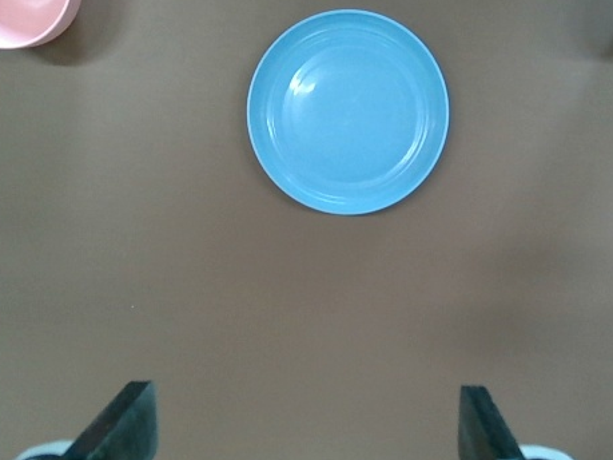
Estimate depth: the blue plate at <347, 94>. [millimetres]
About 526 mm.
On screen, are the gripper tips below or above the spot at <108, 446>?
Above.
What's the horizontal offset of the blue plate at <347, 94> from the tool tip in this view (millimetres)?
Right: 16 mm.
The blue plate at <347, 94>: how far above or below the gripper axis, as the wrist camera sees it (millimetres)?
Up: 134 mm.
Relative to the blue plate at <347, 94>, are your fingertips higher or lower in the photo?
Lower.
